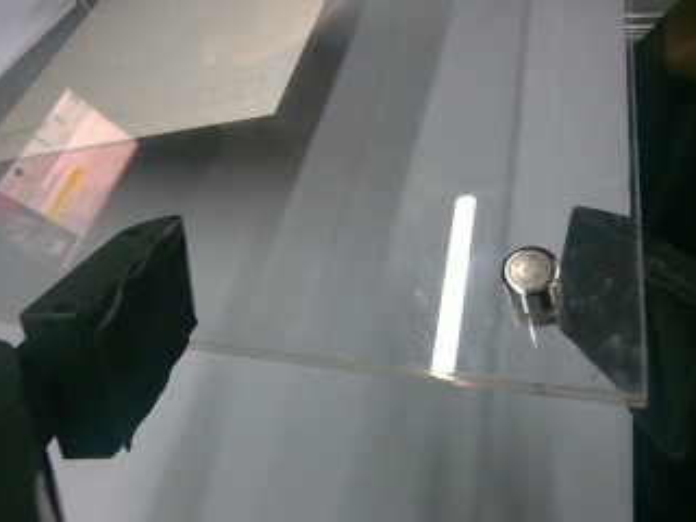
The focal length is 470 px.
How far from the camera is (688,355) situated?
7.2cm

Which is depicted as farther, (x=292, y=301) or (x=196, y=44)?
(x=196, y=44)

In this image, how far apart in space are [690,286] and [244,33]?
9.44 inches

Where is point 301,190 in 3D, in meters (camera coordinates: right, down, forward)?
(-0.018, -0.027, 0.180)

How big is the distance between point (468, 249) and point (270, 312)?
0.067m

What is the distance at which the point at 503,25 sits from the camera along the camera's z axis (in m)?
0.203

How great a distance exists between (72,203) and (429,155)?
0.157m

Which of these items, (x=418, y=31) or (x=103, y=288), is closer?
(x=103, y=288)

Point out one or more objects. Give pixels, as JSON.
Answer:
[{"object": "clear acrylic sheet", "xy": [375, 164]}]

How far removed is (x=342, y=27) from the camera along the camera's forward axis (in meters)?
0.231

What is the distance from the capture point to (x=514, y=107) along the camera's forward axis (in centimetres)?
17.6

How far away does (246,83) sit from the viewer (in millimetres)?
224

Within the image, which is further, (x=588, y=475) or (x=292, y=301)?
(x=292, y=301)

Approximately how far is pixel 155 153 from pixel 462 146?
0.446ft

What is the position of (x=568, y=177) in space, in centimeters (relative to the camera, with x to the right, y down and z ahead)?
(7.2, -2.8, 15.5)

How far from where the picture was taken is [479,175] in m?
0.164

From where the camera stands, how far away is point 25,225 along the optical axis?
0.208 metres

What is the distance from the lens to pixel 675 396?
0.075 metres
